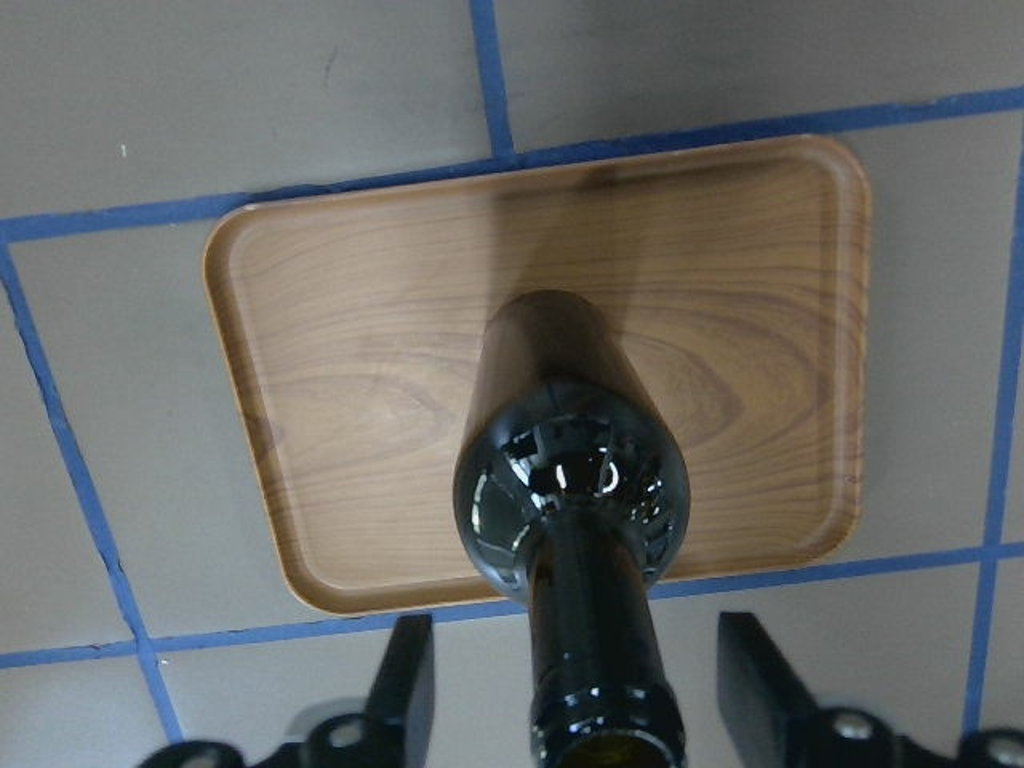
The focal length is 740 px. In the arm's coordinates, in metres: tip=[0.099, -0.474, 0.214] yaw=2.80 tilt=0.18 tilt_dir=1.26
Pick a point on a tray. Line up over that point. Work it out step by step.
Tray: pixel (720, 256)
Going straight down, the gripper lands at: (573, 653)
Gap right in the picture ≈ 0.087 m
Gap up in the picture ≈ 0.056 m
Picture right, in the arm's axes = (cos(yaw), sin(yaw)) = (cos(2.80), sin(2.80)) = (-0.942, 0.335)
Picture up, in the arm's axes = (-sin(yaw), cos(yaw)) = (-0.335, -0.942)
Move = gap right · picture right + gap up · picture up = 0.087 · (-0.942, 0.335) + 0.056 · (-0.335, -0.942) = (-0.101, -0.024) m
New position = tip + move = (0.099, -0.474) + (-0.101, -0.024) = (-0.002, -0.498) m
Distance to move = √((-0.101)² + (-0.024)²) = 0.104 m
Already lined up (within 0.02 m)? 0.104 ≥ 0.02, so no
